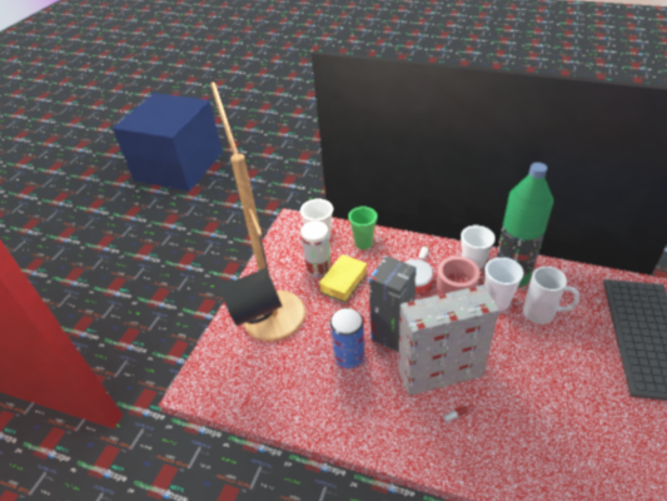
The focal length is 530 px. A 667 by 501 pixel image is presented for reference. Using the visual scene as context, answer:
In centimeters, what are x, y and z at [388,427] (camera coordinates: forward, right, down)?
(99.6, 10.4, 33.6)

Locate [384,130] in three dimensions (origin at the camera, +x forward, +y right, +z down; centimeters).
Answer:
(158.2, 15.5, -36.0)

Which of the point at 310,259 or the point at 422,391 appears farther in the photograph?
the point at 310,259

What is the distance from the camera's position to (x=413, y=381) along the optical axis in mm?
1005

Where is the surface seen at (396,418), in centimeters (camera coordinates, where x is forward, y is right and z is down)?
(100.8, 12.0, 32.3)

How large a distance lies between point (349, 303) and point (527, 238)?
0.419 meters

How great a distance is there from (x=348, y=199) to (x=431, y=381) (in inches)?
36.31

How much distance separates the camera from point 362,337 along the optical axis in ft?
3.423

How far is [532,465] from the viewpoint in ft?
3.037

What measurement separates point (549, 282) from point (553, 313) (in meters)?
0.068

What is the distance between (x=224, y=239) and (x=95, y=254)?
641mm

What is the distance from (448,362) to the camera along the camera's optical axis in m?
0.988

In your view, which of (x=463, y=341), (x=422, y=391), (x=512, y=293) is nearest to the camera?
(x=463, y=341)

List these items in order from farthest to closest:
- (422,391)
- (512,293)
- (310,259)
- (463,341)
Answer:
(310,259) > (512,293) > (422,391) > (463,341)

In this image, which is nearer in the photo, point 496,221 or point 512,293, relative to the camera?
point 512,293

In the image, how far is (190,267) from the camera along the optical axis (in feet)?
8.448

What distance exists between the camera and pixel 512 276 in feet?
3.779

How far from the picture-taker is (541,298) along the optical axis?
108.8 cm

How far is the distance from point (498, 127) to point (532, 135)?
0.309ft

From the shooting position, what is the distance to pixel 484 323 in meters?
0.927

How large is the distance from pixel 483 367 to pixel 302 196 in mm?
2010

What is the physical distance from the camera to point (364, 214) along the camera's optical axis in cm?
132.8
